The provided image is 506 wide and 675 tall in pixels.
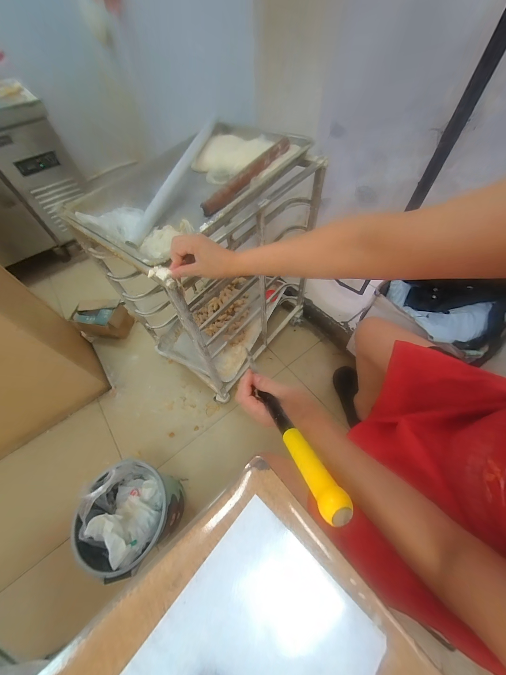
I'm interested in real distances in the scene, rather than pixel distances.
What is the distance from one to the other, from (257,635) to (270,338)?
0.975 metres

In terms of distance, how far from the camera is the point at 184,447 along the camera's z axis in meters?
0.981

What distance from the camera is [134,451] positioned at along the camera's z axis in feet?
3.267

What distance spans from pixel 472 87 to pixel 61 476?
5.691 feet

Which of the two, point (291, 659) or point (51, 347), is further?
point (51, 347)

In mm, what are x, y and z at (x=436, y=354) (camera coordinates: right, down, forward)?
(413, 38, 528)

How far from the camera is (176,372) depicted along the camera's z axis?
3.730 ft

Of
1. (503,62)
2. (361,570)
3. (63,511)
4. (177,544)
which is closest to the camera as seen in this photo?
(177,544)

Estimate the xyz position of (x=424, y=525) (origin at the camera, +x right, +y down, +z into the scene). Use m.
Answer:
(0.196, 0.216, 0.269)

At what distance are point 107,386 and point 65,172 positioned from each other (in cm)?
120.1

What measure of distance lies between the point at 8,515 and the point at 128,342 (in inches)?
30.17

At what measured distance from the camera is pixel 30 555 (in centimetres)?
79.7

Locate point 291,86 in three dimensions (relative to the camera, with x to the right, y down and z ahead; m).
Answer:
(0.174, -1.134, 1.060)

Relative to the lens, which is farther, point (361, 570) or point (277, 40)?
point (277, 40)

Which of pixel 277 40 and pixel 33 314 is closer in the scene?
pixel 277 40

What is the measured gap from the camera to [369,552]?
33.7 centimetres

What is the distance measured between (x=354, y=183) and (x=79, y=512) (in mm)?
1403

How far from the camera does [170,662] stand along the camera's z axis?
0.629 feet

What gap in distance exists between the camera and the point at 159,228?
55.2cm

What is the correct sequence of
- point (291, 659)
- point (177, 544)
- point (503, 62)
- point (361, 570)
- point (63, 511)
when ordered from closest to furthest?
point (291, 659) < point (177, 544) < point (361, 570) < point (503, 62) < point (63, 511)

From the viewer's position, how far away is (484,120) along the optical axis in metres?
0.541

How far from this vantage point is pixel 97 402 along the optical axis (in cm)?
112.3

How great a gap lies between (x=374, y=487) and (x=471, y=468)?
162mm
